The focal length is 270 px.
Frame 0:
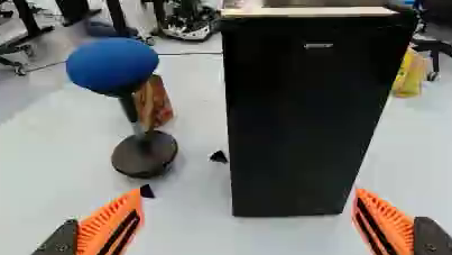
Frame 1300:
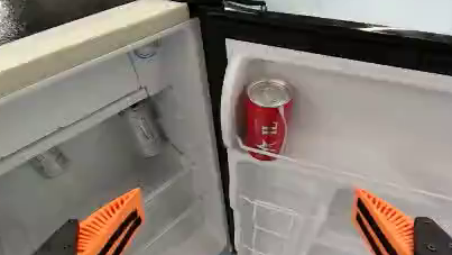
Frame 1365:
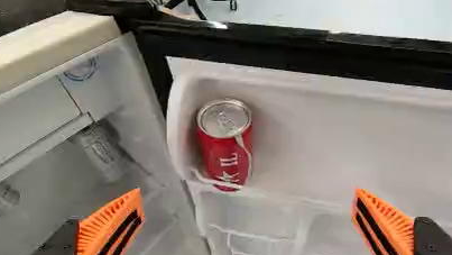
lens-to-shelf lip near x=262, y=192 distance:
310 millimetres
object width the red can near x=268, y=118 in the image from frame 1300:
50 millimetres
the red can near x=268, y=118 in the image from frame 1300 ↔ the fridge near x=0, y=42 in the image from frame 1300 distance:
278 millimetres
